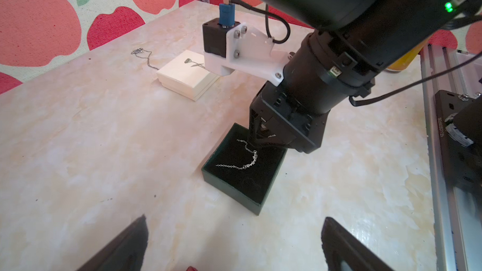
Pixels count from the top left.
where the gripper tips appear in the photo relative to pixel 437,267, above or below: above
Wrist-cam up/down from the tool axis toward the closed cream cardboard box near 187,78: up
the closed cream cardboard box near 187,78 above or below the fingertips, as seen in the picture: above
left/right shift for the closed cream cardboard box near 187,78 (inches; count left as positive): 3
